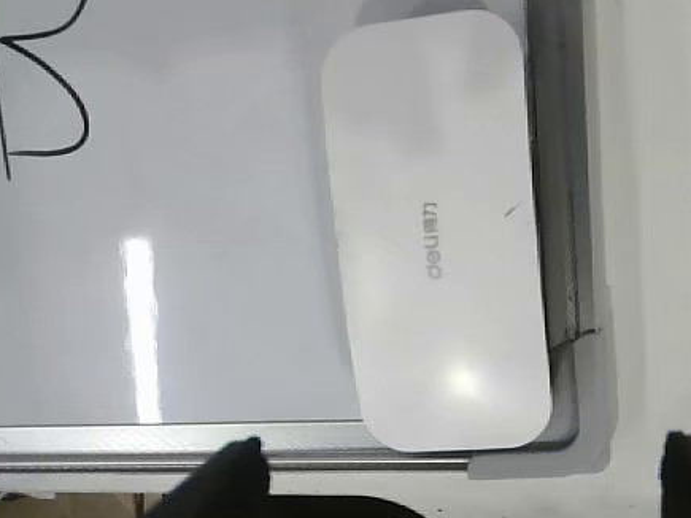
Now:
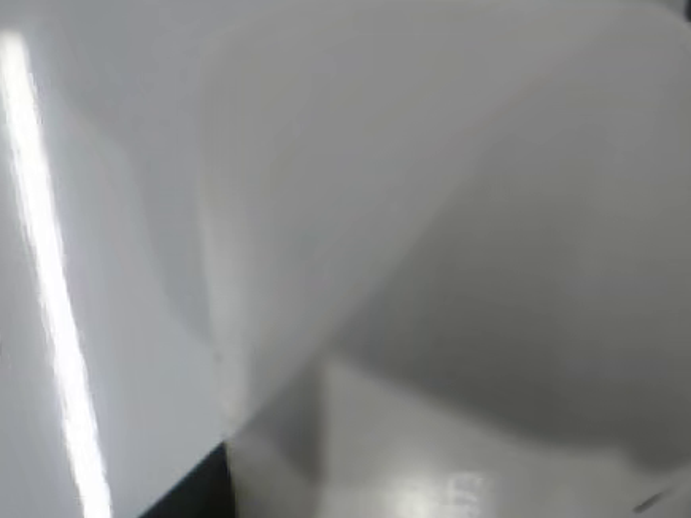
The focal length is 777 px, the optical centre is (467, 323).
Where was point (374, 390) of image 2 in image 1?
out of view
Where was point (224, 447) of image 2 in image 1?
on the gripper
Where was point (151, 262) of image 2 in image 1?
[195, 62]
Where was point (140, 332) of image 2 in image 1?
[185, 118]
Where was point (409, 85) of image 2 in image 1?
out of view
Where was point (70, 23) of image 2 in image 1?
out of view
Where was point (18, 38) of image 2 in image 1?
out of view
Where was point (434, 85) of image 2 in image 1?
out of view
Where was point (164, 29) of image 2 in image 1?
out of view
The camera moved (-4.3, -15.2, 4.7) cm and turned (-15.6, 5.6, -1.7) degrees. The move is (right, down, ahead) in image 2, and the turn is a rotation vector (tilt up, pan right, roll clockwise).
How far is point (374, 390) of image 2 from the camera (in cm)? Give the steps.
In image 1: out of view, so can't triangulate
Depth ≈ 10.1 cm
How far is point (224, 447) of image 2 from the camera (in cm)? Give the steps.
In image 1: it moves with the camera, so can't triangulate
Depth ≈ 10.9 cm
